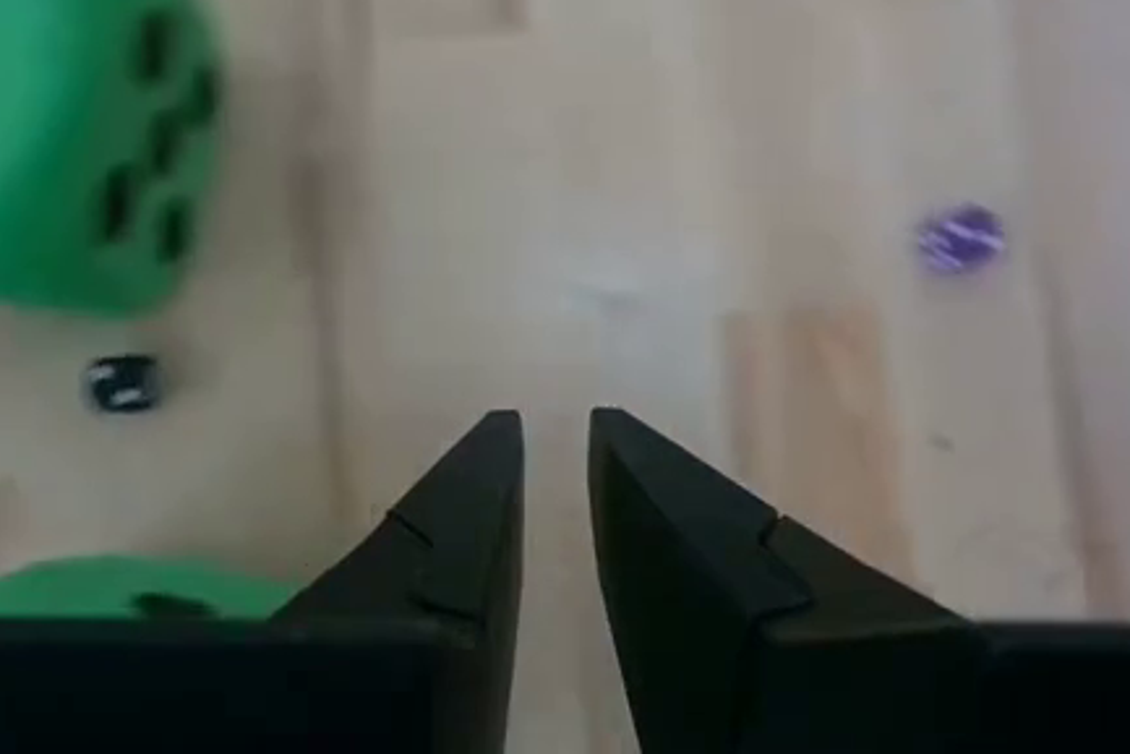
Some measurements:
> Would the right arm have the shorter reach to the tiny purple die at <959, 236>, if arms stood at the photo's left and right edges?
yes
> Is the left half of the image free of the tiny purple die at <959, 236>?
yes
